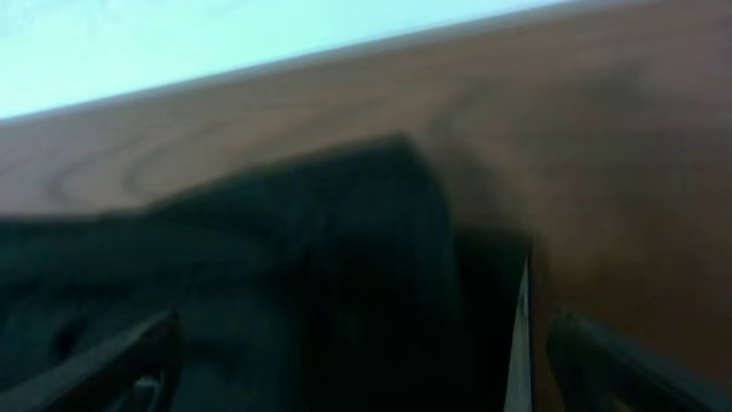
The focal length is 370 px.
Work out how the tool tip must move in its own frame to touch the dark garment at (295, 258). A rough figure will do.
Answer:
Left: 4 cm, then down: 4 cm, then forward: 10 cm.
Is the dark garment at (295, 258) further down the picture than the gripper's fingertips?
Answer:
No.
